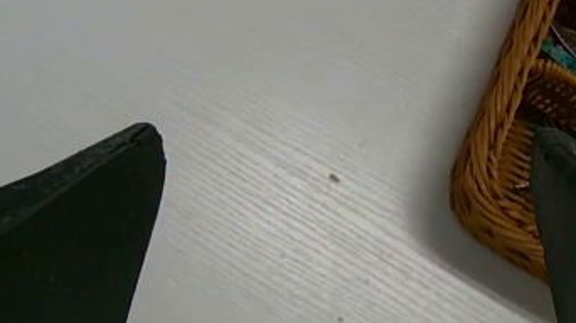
(1) lateral offset of the wicker tray at pixel (490, 160) from the gripper fingers?
Solution: Right: 2.8 inches
(2) Along the approach direction, how far must the gripper still advance to reach the wicker tray at pixel (490, 160)?
Solution: 4.3 inches
